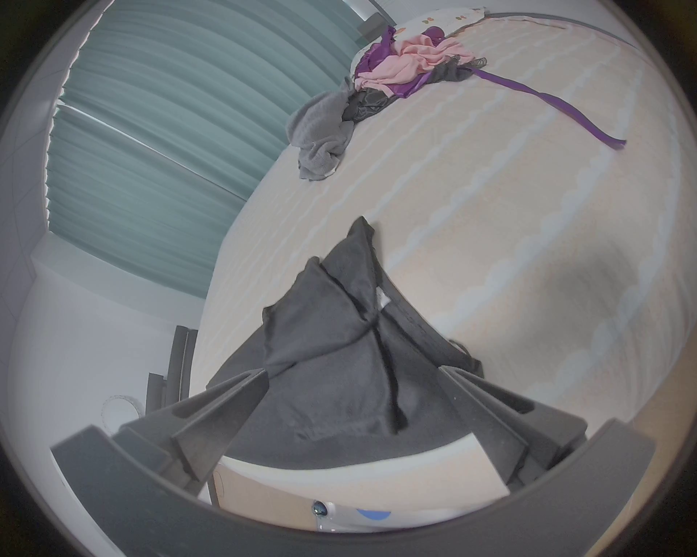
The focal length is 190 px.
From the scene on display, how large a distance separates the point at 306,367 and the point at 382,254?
0.146 meters

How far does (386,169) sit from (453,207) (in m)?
0.126

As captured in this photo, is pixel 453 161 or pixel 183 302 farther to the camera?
pixel 183 302

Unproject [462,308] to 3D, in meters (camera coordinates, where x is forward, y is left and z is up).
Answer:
(0.121, -0.082, -0.022)

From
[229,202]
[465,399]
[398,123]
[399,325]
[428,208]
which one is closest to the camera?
[465,399]

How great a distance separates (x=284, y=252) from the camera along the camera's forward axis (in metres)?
0.354

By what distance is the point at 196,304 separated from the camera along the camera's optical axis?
2.156 m

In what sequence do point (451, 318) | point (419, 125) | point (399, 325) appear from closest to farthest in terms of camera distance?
point (451, 318) < point (399, 325) < point (419, 125)

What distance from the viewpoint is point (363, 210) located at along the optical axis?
0.234 m

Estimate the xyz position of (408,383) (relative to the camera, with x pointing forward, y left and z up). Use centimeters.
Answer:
(12.1, -4.4, -7.6)

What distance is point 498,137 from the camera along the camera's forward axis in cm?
13.2

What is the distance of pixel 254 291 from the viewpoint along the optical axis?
39.7 centimetres

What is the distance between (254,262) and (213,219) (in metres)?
1.573

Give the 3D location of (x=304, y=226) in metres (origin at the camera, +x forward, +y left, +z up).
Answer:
(0.332, 0.079, 0.095)

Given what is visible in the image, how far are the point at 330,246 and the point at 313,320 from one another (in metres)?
0.103

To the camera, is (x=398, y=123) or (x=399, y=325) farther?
(x=398, y=123)

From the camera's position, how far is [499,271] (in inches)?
4.34

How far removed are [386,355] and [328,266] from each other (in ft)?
0.392

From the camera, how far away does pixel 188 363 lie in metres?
1.587

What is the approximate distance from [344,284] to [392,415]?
5.03 inches

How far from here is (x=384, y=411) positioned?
0.115 metres

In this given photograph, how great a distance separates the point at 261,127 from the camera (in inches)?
43.41
